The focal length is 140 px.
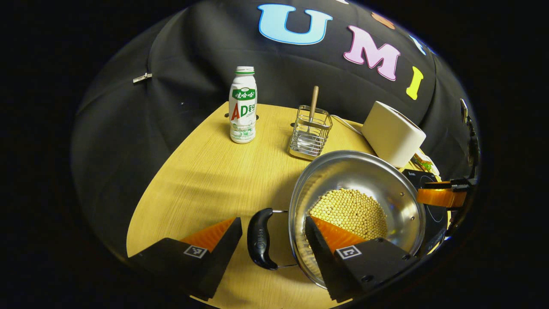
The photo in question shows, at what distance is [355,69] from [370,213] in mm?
681

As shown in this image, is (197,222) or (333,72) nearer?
(197,222)

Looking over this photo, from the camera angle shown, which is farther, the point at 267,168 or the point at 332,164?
the point at 267,168

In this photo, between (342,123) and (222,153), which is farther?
(342,123)

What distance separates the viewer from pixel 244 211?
0.188 m

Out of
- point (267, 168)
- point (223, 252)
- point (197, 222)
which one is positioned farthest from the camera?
point (267, 168)

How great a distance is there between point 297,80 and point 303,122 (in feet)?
1.378

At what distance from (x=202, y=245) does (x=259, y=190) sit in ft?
0.504

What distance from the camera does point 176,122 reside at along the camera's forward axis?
1.711 ft

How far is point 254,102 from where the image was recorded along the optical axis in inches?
10.06

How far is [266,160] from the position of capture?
284 millimetres

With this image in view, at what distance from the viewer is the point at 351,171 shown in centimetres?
23.6

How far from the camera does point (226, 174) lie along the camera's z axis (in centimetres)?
23.5

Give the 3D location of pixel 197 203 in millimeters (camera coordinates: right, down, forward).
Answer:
(-124, 81, 179)

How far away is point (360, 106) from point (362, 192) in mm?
611

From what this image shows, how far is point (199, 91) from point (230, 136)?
0.396 m

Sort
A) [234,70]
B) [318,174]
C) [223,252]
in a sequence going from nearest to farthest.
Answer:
[223,252], [318,174], [234,70]

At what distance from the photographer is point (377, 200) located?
0.219 m

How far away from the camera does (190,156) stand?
0.814 feet

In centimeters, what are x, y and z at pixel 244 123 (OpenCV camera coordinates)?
(-6.7, -7.8, 27.1)

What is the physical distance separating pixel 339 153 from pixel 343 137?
26.4 centimetres

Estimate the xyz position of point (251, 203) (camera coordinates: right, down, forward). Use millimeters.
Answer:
(-41, 81, 202)

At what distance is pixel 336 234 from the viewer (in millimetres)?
98
